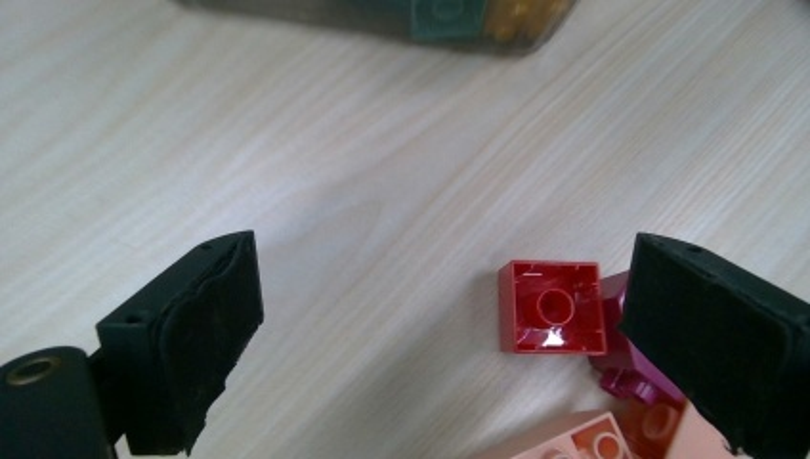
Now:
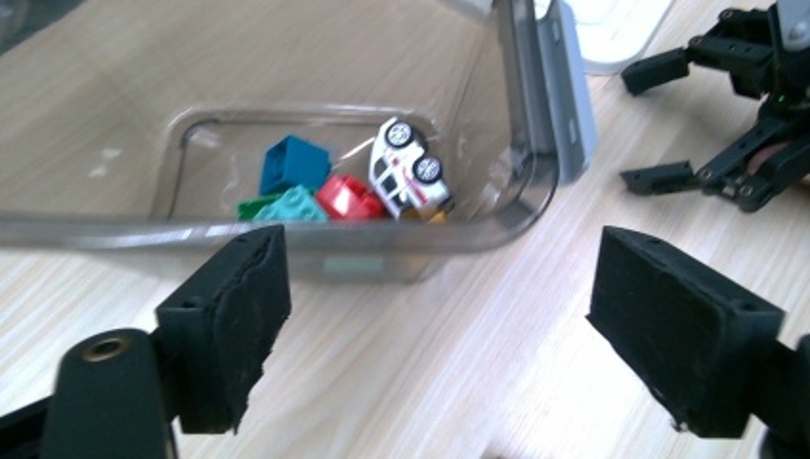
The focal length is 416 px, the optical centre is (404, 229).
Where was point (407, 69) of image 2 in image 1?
out of view
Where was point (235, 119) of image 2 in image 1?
out of view
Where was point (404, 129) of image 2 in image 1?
out of view
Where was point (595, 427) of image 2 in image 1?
hidden
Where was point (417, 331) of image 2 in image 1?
[503, 117]
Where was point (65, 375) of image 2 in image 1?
on the gripper
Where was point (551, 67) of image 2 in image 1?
out of view
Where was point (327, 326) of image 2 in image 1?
[385, 93]
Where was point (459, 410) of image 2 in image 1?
[548, 217]
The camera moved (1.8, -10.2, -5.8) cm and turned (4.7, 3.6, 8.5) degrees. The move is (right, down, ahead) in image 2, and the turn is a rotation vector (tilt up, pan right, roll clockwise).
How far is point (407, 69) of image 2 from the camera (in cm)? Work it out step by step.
In image 1: out of view, so can't triangulate
Depth by eye ~ 28.1 cm
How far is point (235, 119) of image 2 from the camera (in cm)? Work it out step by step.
In image 1: out of view, so can't triangulate
Depth by eye ~ 29.6 cm
